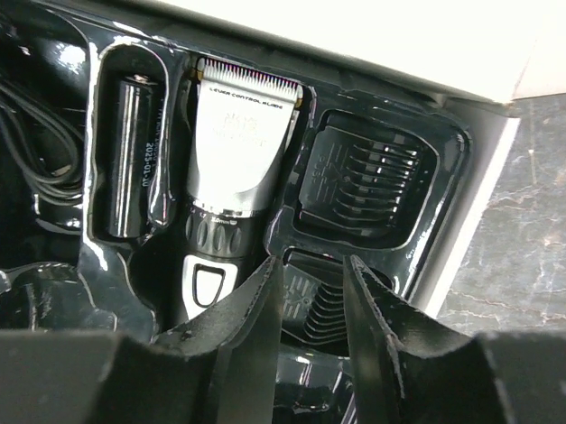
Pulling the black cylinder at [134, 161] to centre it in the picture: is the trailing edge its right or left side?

left

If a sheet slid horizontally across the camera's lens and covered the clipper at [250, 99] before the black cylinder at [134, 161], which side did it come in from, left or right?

right

